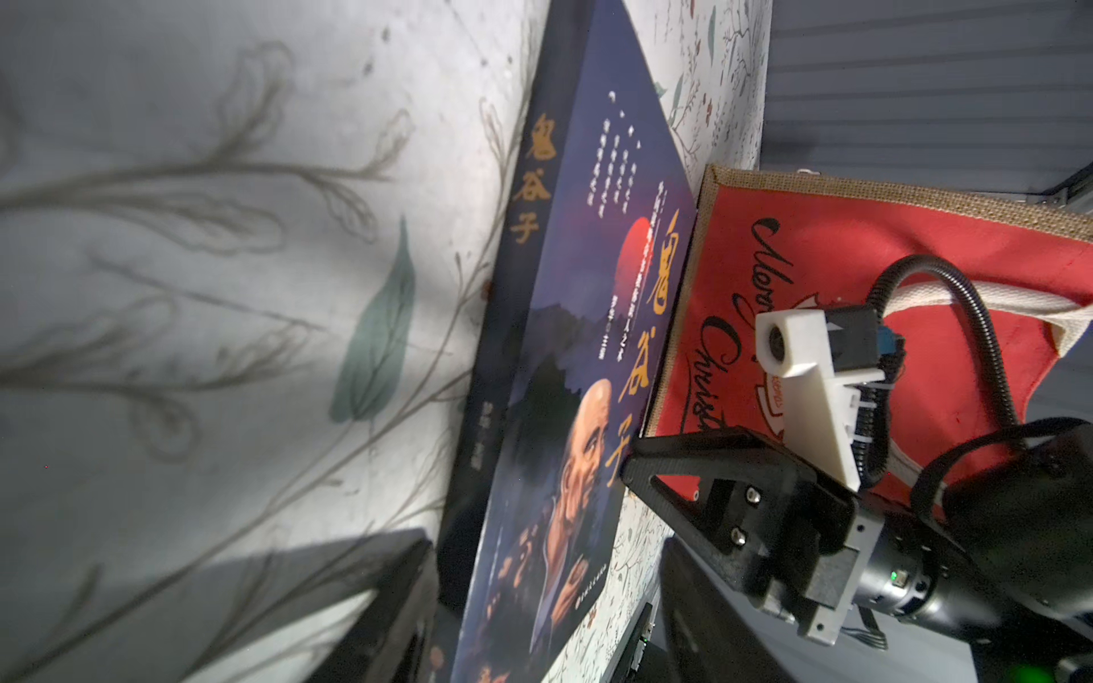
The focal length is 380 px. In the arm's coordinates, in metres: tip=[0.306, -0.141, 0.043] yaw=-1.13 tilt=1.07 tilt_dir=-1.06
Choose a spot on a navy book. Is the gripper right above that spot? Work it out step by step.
Navy book: at (601, 209)
Going straight down, the gripper lands at: (498, 533)
Offset right in the picture ≈ 0.055 m
Offset up in the picture ≈ 0.072 m
Picture right, in the arm's axes = (cos(yaw), sin(yaw)) = (cos(-1.13), sin(-1.13)) = (0.427, -0.904)
Picture up, in the arm's axes = (-sin(yaw), cos(yaw)) = (0.904, 0.427)
Move = offset right × picture right + offset up × picture up = 0.055 × (0.427, -0.904) + 0.072 × (0.904, 0.427) = (0.089, -0.019) m
Goal = tip + move = (0.306, -0.141) + (0.089, -0.019) = (0.395, -0.160) m
Distance to move = √(0.089² + (-0.019)²) = 0.091 m
Lined up (within 0.02 m)? 0.091 ≥ 0.02, so no
